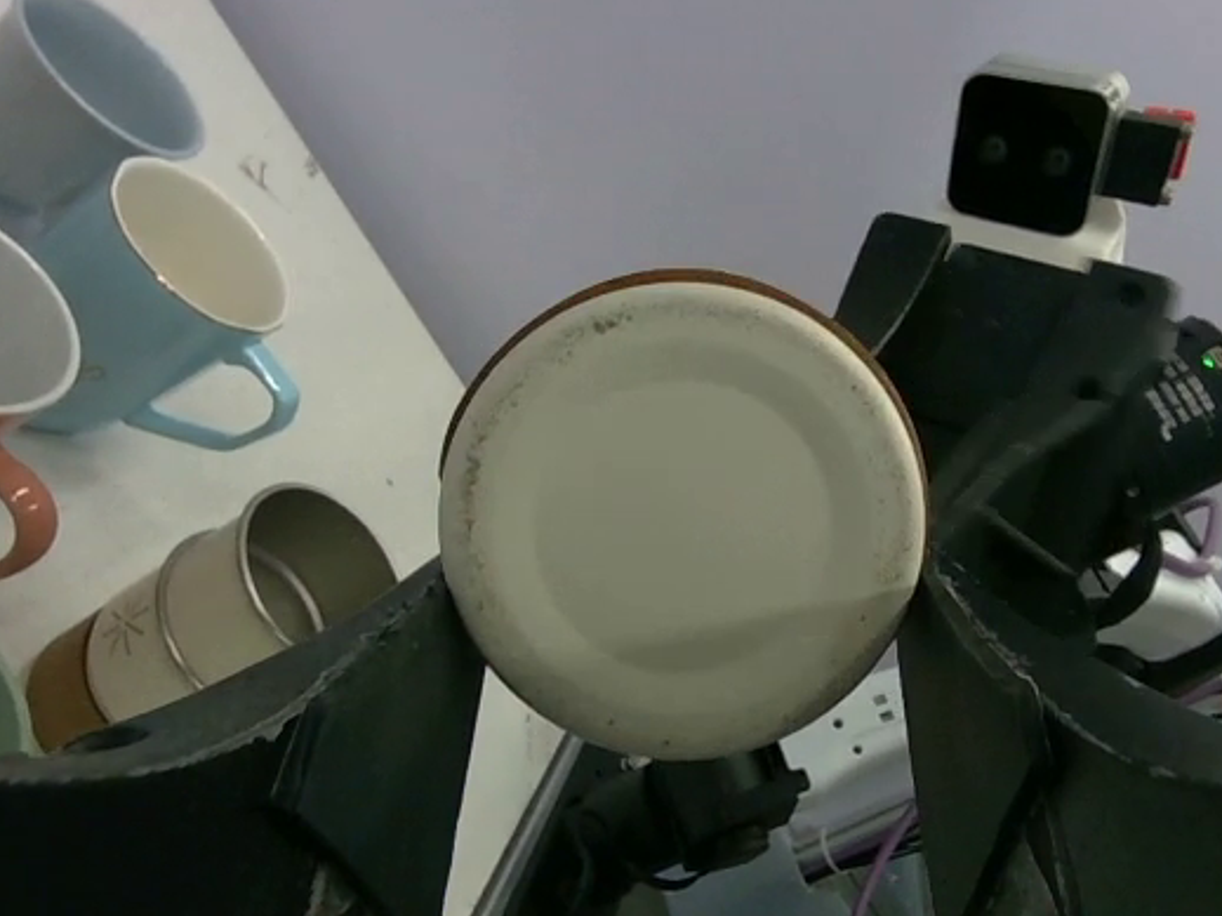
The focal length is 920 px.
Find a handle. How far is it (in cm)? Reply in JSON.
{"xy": [1, 472], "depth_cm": 27.9}
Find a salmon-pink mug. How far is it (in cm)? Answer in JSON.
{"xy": [27, 349], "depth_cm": 29.8}
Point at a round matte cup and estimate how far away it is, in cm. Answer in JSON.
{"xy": [297, 566], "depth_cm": 35.9}
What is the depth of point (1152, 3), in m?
0.693
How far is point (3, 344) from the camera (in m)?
0.298
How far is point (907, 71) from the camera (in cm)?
72.3
